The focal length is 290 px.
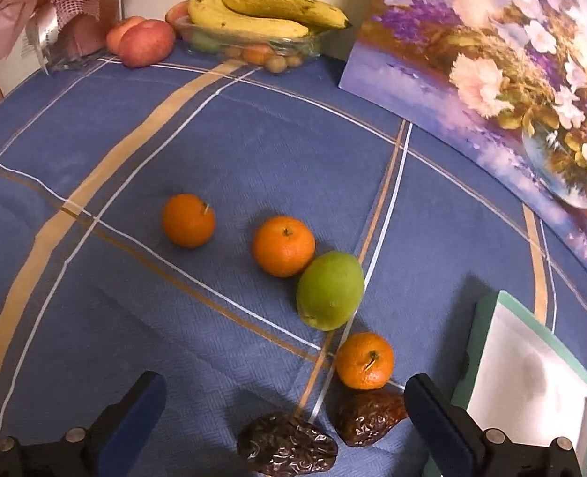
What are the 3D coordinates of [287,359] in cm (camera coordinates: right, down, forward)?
(-0.3, 7.2, 16.0)

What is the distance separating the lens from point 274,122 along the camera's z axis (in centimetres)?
25.9

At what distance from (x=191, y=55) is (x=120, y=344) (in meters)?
0.367

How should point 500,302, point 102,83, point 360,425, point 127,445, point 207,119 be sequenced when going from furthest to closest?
point 102,83
point 207,119
point 500,302
point 360,425
point 127,445

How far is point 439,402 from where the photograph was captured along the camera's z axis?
0.074 metres

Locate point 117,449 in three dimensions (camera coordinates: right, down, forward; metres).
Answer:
(-0.049, 0.056, 0.052)

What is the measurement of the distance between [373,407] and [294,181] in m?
0.170

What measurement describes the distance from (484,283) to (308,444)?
0.203 metres

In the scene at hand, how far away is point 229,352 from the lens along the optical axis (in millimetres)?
156

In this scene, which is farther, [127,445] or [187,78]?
[187,78]

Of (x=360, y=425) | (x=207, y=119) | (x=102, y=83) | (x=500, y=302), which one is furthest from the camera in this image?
(x=102, y=83)

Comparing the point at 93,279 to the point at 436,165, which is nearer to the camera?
the point at 93,279

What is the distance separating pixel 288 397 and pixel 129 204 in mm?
177

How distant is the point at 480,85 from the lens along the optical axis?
0.246 meters

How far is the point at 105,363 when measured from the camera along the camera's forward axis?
0.136m

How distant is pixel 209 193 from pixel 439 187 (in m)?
0.215

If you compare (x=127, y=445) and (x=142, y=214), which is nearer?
(x=127, y=445)

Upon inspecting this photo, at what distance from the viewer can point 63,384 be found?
121 millimetres

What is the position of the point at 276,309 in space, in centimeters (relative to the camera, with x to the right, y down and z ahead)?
(-1.0, 4.4, 17.4)

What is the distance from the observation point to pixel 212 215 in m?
0.176

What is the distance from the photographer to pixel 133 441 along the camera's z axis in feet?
0.201

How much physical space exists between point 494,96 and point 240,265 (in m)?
0.335

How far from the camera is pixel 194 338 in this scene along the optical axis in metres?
0.156
